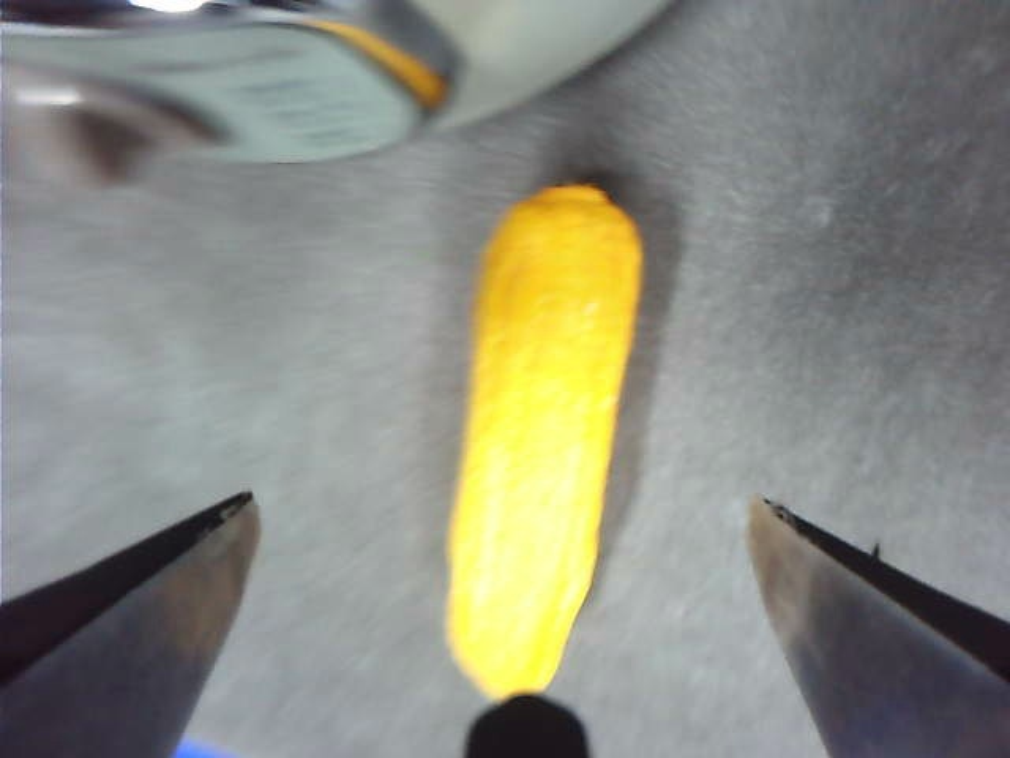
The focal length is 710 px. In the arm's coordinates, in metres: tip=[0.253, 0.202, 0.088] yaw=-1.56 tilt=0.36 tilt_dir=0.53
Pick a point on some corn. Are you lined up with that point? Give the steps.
Corn: at (543, 442)
Spot straight below the gripper: (547, 471)
Offset right in the picture ≈ -0.002 m
Offset up in the picture ≈ 0.007 m
Picture right, in the arm's axes = (cos(yaw), sin(yaw)) = (cos(-1.56), sin(-1.56)) = (0.011, -1.000)
Picture up, in the arm's axes = (-sin(yaw), cos(yaw)) = (1.000, 0.011)
Move = offset right · picture right + offset up · picture up = -0.002 · (0.011, -1.000) + 0.007 · (1.000, 0.011) = (0.007, 0.002) m
New position = tip + move = (0.253, 0.202) + (0.007, 0.002) = (0.260, 0.204) m
Distance to move = √(0.007² + 0.002²) = 0.007 m
Lined up (within 0.02 m)? 0.007 < 0.02, so yes
